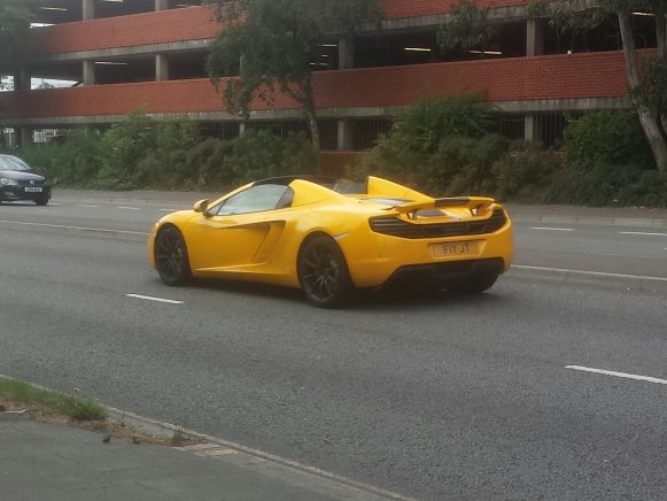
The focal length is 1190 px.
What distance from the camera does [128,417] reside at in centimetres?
742

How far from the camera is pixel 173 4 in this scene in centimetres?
5254

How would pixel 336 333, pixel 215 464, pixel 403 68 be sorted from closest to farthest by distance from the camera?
pixel 215 464 < pixel 336 333 < pixel 403 68

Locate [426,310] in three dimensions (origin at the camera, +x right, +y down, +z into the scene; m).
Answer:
(0.93, 0.60, 11.89)

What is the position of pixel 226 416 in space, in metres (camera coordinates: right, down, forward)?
(-0.71, 1.10, 7.88)

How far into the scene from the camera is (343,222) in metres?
11.6

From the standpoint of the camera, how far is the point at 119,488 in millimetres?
5563

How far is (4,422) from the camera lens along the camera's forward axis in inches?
274

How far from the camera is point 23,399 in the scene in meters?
7.57

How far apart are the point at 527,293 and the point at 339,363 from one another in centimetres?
407

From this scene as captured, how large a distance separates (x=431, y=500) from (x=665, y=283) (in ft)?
23.8

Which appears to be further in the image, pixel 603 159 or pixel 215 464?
pixel 603 159

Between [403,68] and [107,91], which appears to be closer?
[403,68]

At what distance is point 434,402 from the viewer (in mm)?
8080

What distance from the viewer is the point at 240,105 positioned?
39.3 meters

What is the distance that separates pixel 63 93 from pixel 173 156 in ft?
42.0

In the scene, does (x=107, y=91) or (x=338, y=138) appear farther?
(x=107, y=91)

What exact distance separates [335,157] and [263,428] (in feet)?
110

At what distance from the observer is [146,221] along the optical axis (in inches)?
997

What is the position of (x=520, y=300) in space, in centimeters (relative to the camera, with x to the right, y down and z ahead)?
(195, 52, 1244)

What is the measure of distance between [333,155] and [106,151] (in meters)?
10.4

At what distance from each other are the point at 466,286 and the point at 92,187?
35.2 m

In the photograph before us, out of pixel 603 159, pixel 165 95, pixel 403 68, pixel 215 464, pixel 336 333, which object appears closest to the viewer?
pixel 215 464
